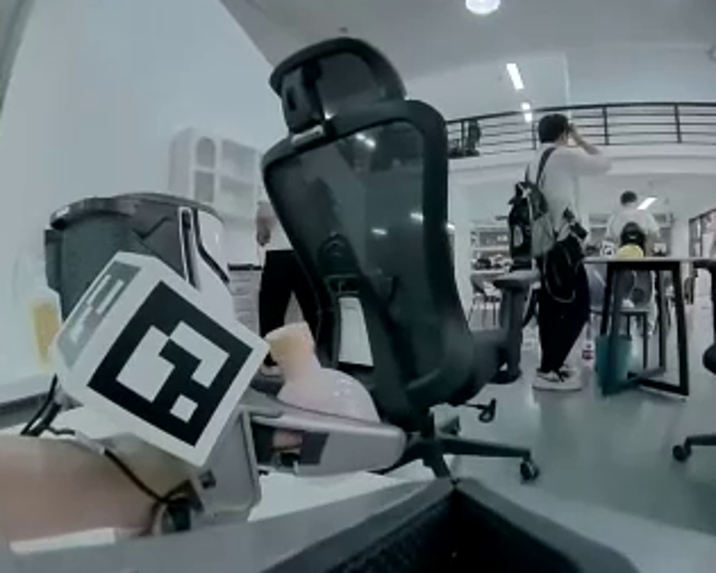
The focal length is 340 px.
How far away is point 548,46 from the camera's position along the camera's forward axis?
4608mm

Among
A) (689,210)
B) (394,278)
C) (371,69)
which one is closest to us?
(371,69)

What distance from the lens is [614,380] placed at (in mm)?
1486

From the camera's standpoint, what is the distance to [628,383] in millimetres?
1478

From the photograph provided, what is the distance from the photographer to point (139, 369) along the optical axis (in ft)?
0.436

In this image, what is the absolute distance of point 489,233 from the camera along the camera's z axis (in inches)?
204.85

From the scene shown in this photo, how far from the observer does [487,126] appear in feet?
18.189

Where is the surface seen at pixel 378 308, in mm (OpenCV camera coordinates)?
(43, 47, 755)

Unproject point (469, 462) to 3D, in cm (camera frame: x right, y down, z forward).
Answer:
(37.6, 64.0, 109.7)

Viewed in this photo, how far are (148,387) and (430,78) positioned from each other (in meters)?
7.023

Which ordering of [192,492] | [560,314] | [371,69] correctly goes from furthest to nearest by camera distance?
1. [560,314]
2. [371,69]
3. [192,492]

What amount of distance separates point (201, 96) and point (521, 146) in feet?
15.428

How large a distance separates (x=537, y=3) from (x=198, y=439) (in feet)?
21.780

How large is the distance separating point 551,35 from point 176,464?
22.452ft

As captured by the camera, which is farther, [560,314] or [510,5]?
[510,5]

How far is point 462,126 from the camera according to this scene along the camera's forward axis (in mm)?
5819

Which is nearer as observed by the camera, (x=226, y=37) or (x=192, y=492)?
(x=192, y=492)

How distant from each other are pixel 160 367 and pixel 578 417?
1.690 meters

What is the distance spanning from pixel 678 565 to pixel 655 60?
6923 millimetres

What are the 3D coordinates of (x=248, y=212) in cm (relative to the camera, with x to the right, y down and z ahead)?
(-97.3, -64.7, 309.3)

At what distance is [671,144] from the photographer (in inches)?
148.66

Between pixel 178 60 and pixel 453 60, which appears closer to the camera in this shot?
pixel 178 60

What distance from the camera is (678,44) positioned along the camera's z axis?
3441 mm
